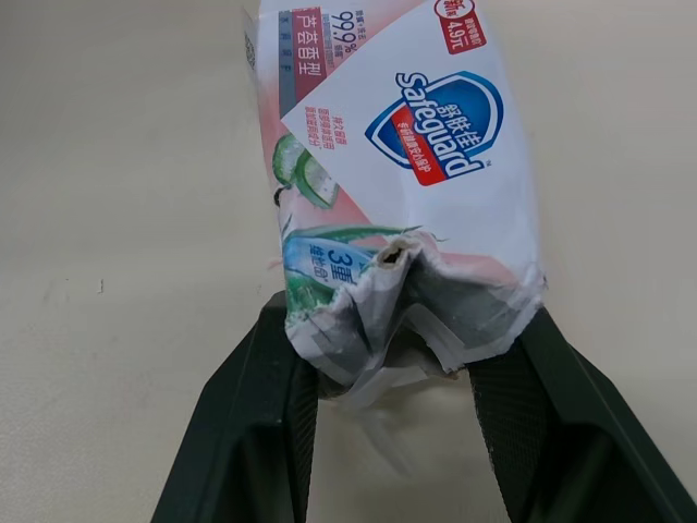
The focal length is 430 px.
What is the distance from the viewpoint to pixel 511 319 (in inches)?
2.61

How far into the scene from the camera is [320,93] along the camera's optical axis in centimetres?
9.3

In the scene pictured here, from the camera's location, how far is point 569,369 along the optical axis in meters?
0.063

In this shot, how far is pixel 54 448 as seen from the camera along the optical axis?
0.326ft

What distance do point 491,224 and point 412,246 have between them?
16 millimetres

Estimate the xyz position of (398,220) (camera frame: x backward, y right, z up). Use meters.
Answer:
(-0.076, 0.008, 0.007)

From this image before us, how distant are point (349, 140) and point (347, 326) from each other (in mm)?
43

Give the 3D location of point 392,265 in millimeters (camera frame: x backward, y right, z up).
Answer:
(-65, 6, 0)

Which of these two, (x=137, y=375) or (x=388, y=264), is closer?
(x=388, y=264)

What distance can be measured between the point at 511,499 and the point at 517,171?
0.194ft

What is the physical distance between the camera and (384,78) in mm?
98

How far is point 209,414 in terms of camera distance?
0.198ft

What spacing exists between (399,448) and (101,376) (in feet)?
0.248

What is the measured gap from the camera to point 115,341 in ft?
0.361

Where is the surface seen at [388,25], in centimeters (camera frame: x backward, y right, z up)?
(-10.6, 0.9, 5.9)

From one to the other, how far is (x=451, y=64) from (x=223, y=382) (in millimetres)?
82

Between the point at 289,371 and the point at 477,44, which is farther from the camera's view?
the point at 477,44

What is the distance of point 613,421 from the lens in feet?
0.199

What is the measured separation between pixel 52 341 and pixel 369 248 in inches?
3.70

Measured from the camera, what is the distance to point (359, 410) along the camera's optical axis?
9.0 cm

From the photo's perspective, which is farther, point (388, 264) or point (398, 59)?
point (398, 59)
